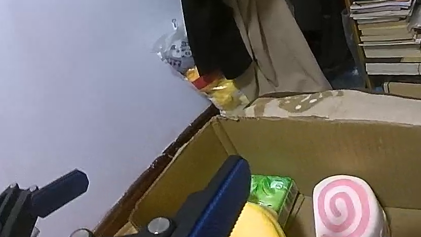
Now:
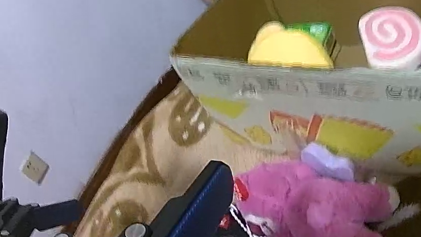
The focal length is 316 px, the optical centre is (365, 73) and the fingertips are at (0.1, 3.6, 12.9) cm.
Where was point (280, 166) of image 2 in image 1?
out of view
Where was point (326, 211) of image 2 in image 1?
out of view
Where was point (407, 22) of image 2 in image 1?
[360, 200]
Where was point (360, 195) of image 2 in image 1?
out of view
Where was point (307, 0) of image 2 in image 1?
[268, 156]
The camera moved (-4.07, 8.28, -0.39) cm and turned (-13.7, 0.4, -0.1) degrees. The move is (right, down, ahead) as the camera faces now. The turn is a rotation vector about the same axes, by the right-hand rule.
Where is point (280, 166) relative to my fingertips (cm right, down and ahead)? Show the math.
In image 1: out of view, so can't triangulate
Depth ≈ 21.0 cm
Right of the camera ≈ -6.0 cm
Down from the camera ≈ 6.6 cm
From the fingertips = (right, down, depth) - fingertips = (-6.0, 6.6, 21.0) - (0.1, 3.6, 12.9) = (-6.1, 3.0, 8.1) cm
Would the fingertips close on that exact spot? no
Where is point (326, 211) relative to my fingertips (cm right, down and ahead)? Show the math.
In image 1: out of view, so can't triangulate
Depth ≈ 17.4 cm
Right of the camera ≈ -2.3 cm
Down from the camera ≈ 8.2 cm
From the fingertips = (right, down, depth) - fingertips = (-2.3, 8.2, 17.4) - (0.1, 3.6, 12.9) = (-2.4, 4.6, 4.5) cm
Would the fingertips close on that exact spot? no
